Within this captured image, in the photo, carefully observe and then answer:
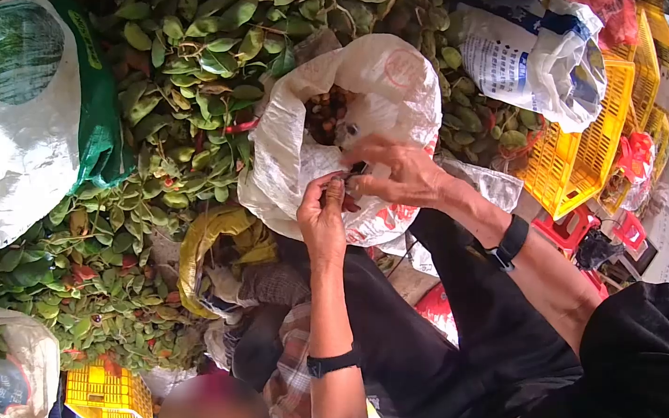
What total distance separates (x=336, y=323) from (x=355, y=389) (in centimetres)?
9.0

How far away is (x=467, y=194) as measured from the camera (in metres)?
0.298

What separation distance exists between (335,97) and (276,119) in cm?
21.5

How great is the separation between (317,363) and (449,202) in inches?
9.38

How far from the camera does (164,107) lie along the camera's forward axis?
506mm

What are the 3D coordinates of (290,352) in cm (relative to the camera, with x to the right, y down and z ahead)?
(-9.2, 29.8, 54.9)

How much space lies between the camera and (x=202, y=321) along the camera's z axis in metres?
1.092

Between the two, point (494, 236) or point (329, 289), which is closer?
point (494, 236)

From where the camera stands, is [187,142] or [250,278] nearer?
[187,142]

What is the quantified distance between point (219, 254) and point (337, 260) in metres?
0.635

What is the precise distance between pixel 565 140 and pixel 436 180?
2.351ft

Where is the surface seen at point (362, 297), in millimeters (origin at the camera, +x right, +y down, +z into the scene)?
(47, 145, 461)

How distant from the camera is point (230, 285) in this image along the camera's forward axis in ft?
2.501

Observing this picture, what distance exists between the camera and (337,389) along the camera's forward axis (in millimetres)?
296

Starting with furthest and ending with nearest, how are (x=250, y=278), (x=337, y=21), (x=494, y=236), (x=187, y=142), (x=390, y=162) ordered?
1. (x=250, y=278)
2. (x=187, y=142)
3. (x=337, y=21)
4. (x=390, y=162)
5. (x=494, y=236)

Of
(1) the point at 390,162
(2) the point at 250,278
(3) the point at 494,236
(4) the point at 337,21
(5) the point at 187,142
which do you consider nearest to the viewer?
(3) the point at 494,236

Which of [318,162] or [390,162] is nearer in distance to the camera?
[390,162]

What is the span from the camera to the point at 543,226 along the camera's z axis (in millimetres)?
1388

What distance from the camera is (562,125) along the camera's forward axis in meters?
0.415

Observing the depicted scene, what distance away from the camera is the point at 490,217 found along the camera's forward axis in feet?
0.934

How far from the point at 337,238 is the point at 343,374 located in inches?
6.64

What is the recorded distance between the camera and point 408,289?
4.515ft

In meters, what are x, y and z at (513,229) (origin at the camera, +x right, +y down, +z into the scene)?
(0.196, 0.018, 0.273)
